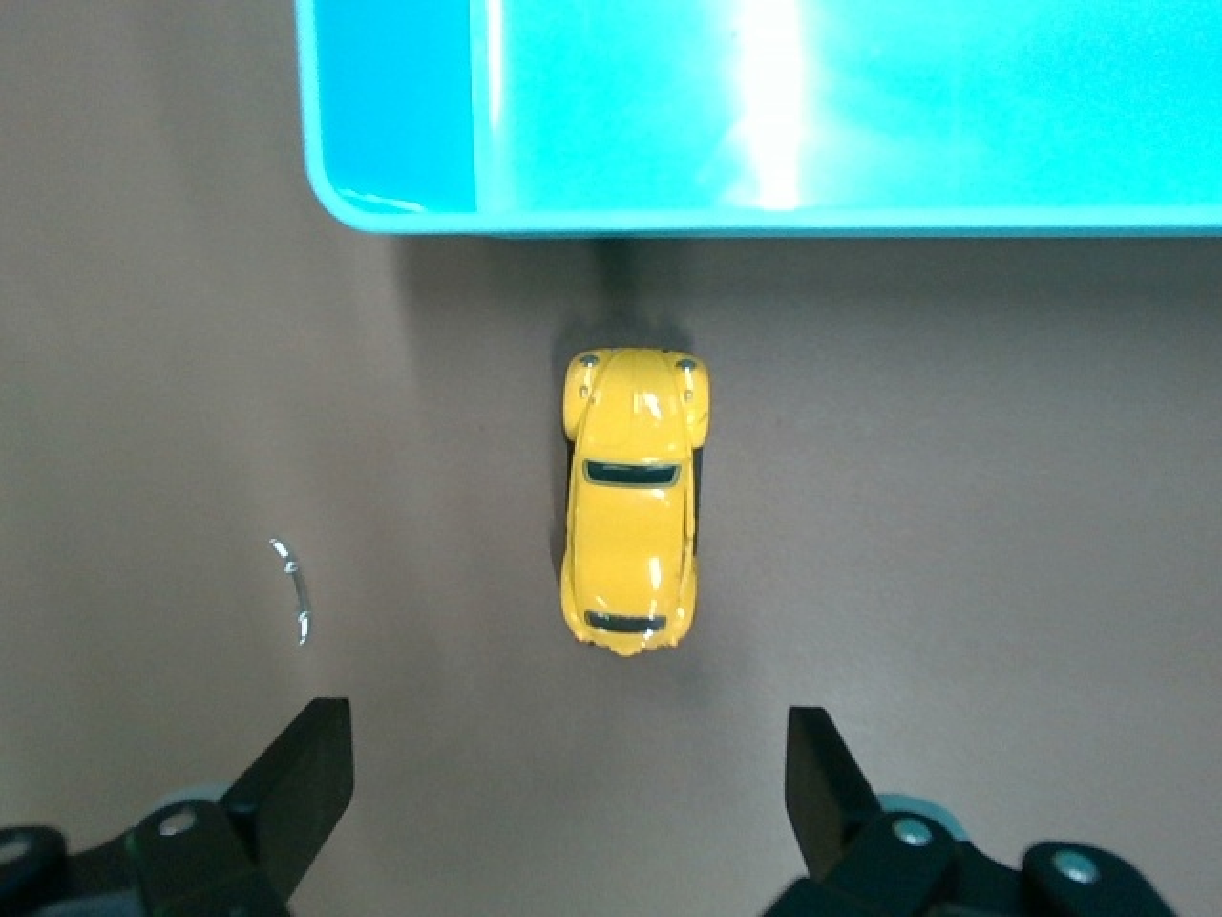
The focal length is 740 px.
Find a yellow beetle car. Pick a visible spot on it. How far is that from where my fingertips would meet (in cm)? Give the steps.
Where the fingertips would meet: at (570, 746), depth ≈ 16.4 cm
Yellow beetle car: at (634, 400), depth ≈ 23.3 cm
Forward = object depth - fingertip depth = 23.3 - 16.4 = 6.9 cm
Right of the fingertips ≈ 1.6 cm
Down from the fingertips ≈ -8.3 cm
Straight-line distance = √(forward² + right² + down²) = √(6.9² + 1.6² + (-8.3)²) = 10.9 cm
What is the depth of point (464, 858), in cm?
29.9
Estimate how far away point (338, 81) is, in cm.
15.6
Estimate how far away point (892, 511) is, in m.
0.261
